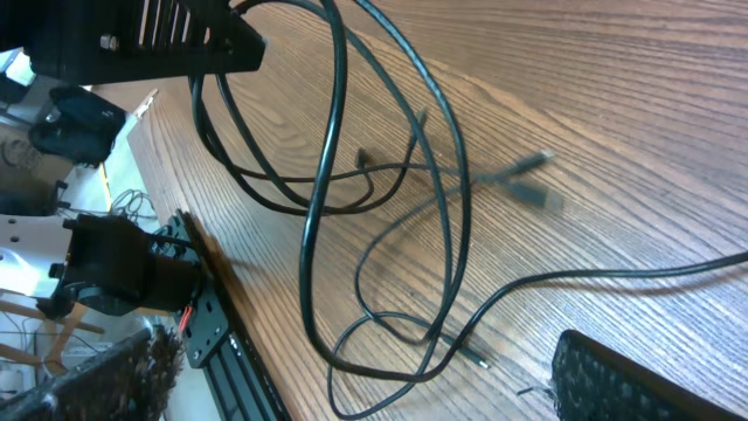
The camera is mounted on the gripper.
What's the tool-frame vertical offset between the gripper's line and the rail at (243,371)?
(1) 24.3 cm up
(2) 24.3 cm down
=> (2) 24.3 cm down
I'm aiming for the rail at (243,371): left or right from here?
(1) left
(2) right
=> (1) left
How much farther forward along the approach axis is the rail at (243,371) than the fingertips?
(1) 21.2 cm
(2) 11.1 cm
=> (1) 21.2 cm
